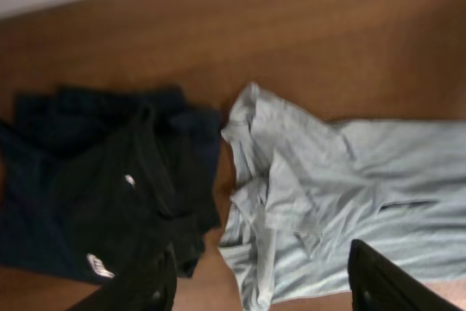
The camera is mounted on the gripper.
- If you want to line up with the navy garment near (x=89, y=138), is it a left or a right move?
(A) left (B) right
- A
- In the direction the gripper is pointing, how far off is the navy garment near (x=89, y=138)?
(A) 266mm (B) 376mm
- A
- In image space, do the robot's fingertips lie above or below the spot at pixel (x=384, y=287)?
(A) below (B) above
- B
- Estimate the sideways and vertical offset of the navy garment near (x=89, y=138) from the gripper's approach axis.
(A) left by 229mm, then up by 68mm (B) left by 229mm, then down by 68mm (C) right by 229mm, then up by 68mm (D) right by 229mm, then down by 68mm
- B
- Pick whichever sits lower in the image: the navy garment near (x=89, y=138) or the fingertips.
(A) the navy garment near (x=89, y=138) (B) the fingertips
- B
